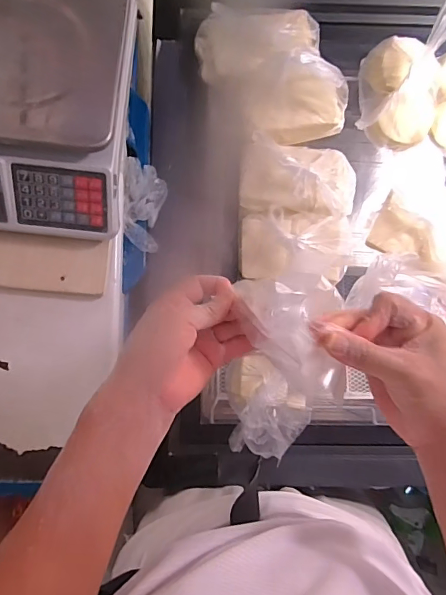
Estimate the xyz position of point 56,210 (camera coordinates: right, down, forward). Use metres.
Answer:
(-0.216, -0.113, 0.588)

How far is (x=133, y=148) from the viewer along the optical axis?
69.9 cm

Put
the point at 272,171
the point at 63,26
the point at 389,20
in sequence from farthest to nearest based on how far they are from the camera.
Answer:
the point at 389,20 → the point at 272,171 → the point at 63,26

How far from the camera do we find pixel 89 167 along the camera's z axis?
1.851 ft

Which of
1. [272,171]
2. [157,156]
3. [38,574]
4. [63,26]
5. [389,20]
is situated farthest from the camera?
[389,20]

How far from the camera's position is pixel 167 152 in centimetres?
71.0

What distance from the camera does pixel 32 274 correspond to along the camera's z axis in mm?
631

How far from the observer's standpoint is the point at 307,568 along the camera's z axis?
34.6cm

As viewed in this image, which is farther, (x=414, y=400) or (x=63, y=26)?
(x=63, y=26)

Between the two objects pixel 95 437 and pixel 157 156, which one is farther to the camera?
pixel 157 156

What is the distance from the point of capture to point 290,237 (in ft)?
2.023

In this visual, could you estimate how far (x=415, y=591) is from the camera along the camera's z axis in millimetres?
424

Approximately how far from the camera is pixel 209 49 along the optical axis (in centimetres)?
72.7

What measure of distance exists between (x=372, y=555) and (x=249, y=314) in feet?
0.895

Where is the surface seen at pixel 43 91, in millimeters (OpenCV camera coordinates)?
(-215, -247, 551)

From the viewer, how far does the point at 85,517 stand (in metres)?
0.343

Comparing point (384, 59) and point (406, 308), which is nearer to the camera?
point (406, 308)

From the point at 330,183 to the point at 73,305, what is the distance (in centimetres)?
41.9

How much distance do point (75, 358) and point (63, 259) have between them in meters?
0.140

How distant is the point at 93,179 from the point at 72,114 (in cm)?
7.7

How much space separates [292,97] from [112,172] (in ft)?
1.017

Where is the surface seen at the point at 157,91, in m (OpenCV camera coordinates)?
(-0.105, -0.331, 0.729)

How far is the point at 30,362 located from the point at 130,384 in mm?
333
